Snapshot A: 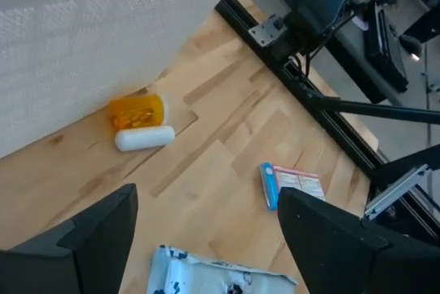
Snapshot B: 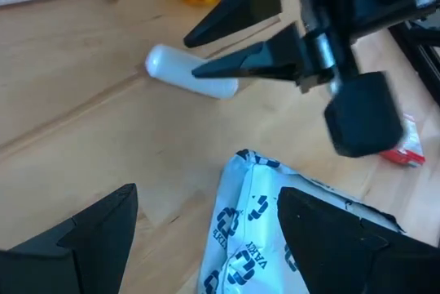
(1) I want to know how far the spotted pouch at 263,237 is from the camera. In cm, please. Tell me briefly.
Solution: Somewhere near 19.0 cm.
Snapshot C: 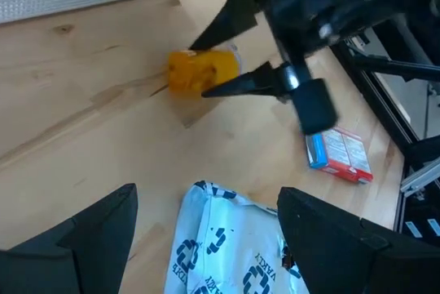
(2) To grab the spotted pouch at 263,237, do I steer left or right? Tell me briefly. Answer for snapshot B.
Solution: right
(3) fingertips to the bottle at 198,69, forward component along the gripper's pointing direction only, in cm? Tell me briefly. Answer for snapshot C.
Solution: Looks like 15.8 cm.
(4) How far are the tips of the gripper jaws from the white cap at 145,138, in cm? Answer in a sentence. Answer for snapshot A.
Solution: That's about 25.4 cm.
